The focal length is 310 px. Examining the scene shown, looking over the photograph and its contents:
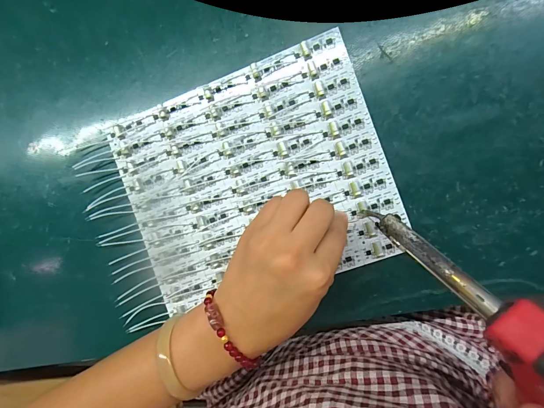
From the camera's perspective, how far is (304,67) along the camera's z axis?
26.8cm

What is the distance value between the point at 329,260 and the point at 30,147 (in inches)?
12.30

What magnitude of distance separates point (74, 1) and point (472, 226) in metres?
0.417

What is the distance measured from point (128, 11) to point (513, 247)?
39.8 centimetres

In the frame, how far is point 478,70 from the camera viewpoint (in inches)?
9.82

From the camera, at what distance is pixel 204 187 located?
287 millimetres

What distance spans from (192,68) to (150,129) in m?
0.069

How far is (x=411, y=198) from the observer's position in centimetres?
26.1

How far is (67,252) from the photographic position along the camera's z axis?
12.21 inches

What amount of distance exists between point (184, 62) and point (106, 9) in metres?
0.094

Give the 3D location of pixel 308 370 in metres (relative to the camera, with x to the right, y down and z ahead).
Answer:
(0.033, 0.151, 0.282)

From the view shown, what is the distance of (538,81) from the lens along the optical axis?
24.2 cm

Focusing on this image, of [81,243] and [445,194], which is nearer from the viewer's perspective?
[445,194]

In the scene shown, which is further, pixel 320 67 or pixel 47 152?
pixel 47 152

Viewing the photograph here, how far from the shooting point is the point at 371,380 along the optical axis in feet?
0.804

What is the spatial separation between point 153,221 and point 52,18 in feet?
0.737

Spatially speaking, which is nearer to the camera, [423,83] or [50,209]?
[423,83]

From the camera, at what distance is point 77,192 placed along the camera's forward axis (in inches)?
12.15

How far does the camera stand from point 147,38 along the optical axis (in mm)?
291

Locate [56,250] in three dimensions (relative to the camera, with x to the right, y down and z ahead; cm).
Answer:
(-21.8, 4.7, 31.4)

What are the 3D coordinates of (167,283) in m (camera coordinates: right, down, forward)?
(-0.098, 0.075, 0.291)
